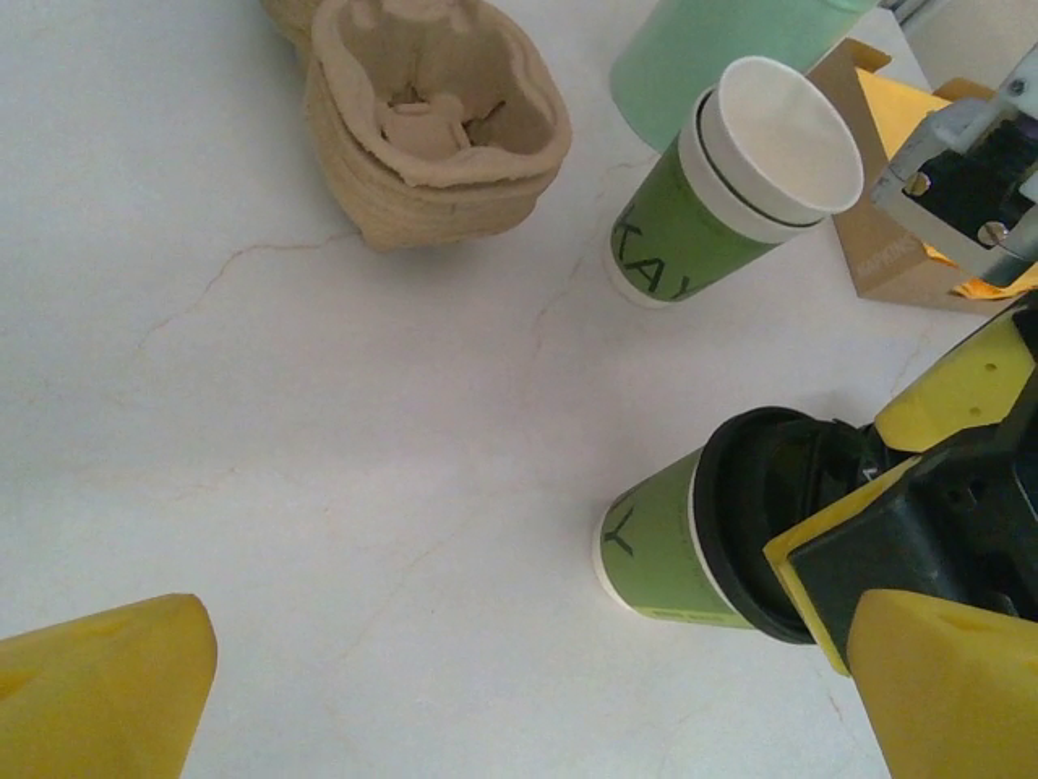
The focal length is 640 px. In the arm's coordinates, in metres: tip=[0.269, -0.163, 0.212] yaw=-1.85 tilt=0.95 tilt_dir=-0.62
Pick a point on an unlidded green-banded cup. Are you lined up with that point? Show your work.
Unlidded green-banded cup: pixel (740, 195)
Where the gripper would land if it went straight down: (326, 657)
Gap right in the image ≈ 0.145 m
Gap up in the image ≈ 0.194 m
Image right, in the arm's axes = (cos(yaw), sin(yaw)) = (cos(-1.85), sin(-1.85)) = (-0.276, -0.961)
Image up, in the arm's axes = (-sin(yaw), cos(yaw)) = (0.961, -0.276)
Move = gap right × image right + gap up × image up = 0.145 × (-0.276, -0.961) + 0.194 × (0.961, -0.276) = (0.146, -0.193) m
New position = tip + move = (0.269, -0.163) + (0.146, -0.193) = (0.415, -0.356) m
Distance to move = √(0.146² + (-0.193)²) = 0.242 m
Lined up (within 0.02 m)? 0.242 ≥ 0.02, so no
